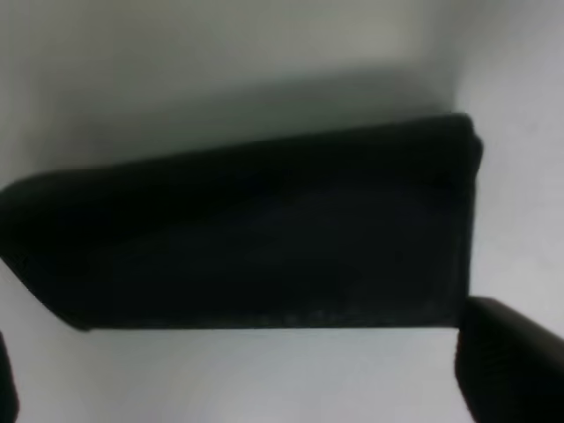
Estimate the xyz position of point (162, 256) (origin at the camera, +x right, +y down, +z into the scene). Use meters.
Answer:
(-0.046, 0.012, 0.198)

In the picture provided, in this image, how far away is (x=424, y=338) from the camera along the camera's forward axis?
22.0 centimetres

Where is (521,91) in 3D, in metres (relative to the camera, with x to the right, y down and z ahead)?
(0.075, -0.042, 0.175)

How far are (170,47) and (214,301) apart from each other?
9.5 centimetres

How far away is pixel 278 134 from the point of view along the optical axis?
7.88 inches

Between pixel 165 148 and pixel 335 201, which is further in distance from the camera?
pixel 165 148

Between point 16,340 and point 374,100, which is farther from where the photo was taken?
point 16,340

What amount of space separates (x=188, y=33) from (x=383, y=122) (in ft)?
0.25

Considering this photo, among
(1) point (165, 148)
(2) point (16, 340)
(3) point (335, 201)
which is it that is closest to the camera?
(3) point (335, 201)

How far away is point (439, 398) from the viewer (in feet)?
0.76

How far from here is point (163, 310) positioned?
212 mm

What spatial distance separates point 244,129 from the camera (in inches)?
7.95

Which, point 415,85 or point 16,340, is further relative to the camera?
point 16,340

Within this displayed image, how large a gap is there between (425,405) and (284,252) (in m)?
0.10

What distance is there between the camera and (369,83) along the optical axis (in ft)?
0.61

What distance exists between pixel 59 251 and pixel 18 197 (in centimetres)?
2.6

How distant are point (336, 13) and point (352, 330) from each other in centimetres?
12.4

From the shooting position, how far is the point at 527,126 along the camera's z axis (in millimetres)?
179

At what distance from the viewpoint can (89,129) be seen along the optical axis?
8.54 inches

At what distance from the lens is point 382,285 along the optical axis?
18.7cm

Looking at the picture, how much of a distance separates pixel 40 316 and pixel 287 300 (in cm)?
14.3

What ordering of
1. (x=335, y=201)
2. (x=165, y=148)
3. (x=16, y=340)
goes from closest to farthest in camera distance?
(x=335, y=201) → (x=165, y=148) → (x=16, y=340)

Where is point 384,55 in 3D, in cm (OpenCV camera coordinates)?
(3.2, -5.5, 18.1)
